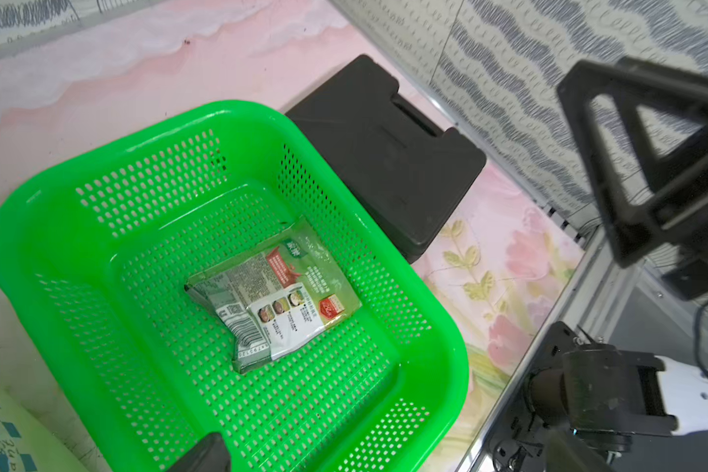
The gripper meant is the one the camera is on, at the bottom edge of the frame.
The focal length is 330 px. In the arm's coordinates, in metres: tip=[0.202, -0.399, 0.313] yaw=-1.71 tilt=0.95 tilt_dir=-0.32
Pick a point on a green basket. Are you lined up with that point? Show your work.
Green basket: pixel (332, 422)
Spot straight below the gripper: (319, 441)
Error right in the picture ~ 0.013 m
Error up in the picture ~ 0.017 m
Picture right, in the arm's axes = (cos(yaw), sin(yaw)) = (cos(-1.71), sin(-1.71)) = (-0.139, -0.990)
Picture up, in the arm's axes = (-sin(yaw), cos(yaw)) = (0.990, -0.139)
Move = error right * picture right + error up * picture up = 0.013 * (-0.139, -0.990) + 0.017 * (0.990, -0.139) = (0.015, -0.015) m
New position = tip + move = (0.202, -0.399) + (0.015, -0.015) = (0.217, -0.414) m
Length of the move = sqrt(0.015**2 + (-0.015)**2) = 0.021 m
Lined up (within 0.02 m)? 0.021 >= 0.02, so no
